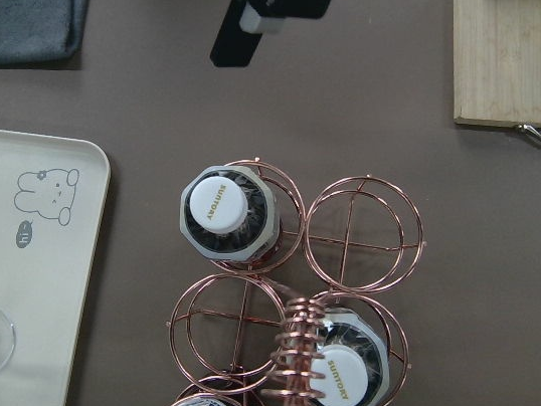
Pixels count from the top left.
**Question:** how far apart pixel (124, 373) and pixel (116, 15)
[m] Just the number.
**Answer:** 0.381

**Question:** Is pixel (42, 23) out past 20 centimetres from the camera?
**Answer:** Yes.

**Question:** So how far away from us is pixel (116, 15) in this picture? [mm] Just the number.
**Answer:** 514

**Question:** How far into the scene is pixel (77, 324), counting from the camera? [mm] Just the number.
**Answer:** 445

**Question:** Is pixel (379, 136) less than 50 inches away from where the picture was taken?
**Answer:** Yes.

